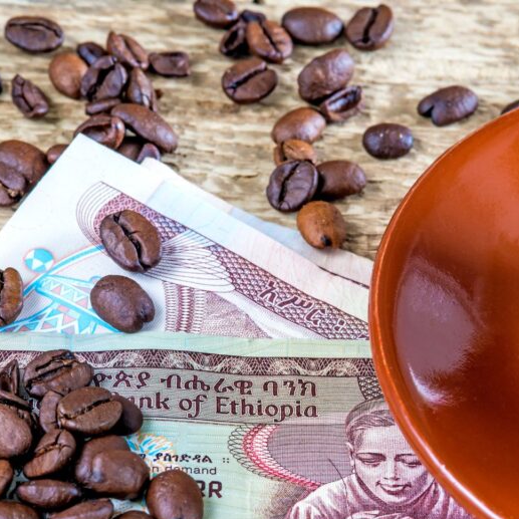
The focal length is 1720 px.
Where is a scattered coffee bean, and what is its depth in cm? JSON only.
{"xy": [121, 303], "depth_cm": 28.3}
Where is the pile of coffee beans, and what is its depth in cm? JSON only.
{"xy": [3, 502], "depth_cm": 25.5}
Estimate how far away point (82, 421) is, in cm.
26.3
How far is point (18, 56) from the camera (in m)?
0.33
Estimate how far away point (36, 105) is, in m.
0.32
